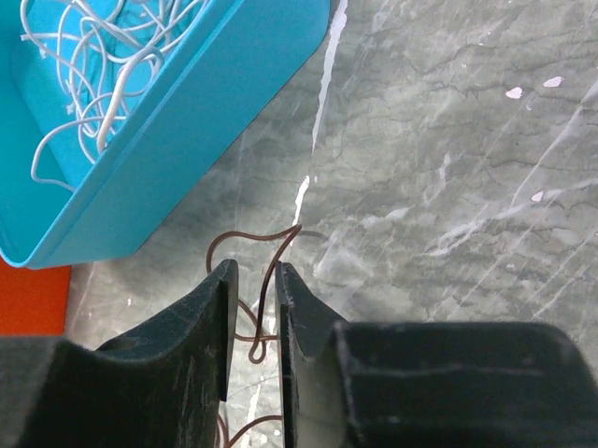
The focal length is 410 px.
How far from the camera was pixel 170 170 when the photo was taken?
178 millimetres

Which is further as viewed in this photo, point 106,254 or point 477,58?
point 106,254

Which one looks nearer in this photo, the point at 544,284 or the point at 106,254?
the point at 544,284

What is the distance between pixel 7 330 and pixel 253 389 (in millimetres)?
151

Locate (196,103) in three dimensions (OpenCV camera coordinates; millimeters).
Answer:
(-39, -46, 153)

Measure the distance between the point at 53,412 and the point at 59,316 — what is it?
26.0 centimetres

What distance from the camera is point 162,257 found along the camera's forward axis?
0.702ft

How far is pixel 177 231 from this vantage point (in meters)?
0.209

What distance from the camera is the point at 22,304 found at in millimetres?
226

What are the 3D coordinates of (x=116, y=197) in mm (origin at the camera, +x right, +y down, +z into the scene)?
(-79, -11, 169)

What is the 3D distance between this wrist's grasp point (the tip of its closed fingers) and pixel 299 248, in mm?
33

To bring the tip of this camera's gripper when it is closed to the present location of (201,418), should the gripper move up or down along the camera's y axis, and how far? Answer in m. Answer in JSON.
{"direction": "down", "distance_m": 0.021}

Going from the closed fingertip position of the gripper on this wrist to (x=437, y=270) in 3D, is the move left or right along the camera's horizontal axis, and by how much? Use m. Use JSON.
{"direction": "right", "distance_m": 0.067}

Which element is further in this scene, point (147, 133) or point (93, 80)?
point (93, 80)

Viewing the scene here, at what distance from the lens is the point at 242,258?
7.51 inches

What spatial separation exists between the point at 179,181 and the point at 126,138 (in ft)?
0.149

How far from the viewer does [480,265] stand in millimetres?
146

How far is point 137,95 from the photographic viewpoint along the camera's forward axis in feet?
0.692

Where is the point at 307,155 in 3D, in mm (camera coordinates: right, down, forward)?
(3, -29, 174)

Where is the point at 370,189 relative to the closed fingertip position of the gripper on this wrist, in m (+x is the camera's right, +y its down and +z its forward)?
(0.044, -0.032, 0.014)

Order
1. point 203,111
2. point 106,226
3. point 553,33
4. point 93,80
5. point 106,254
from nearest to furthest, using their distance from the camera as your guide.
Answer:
1. point 553,33
2. point 203,111
3. point 106,226
4. point 106,254
5. point 93,80

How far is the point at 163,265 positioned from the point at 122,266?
0.108 ft

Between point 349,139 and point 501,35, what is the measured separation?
0.062 m

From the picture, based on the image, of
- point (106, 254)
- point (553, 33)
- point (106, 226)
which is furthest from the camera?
point (106, 254)

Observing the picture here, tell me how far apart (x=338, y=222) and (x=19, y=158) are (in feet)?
0.631

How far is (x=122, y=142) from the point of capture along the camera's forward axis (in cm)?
14.6

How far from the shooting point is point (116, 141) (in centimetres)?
14.4
